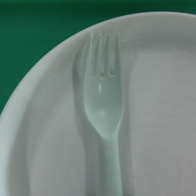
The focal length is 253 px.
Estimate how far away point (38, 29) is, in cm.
15.2
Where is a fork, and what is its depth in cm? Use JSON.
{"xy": [104, 103], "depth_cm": 14.2}
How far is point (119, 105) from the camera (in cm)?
14.1
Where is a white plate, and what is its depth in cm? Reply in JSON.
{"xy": [189, 126], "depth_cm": 14.2}
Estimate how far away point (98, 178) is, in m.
0.136
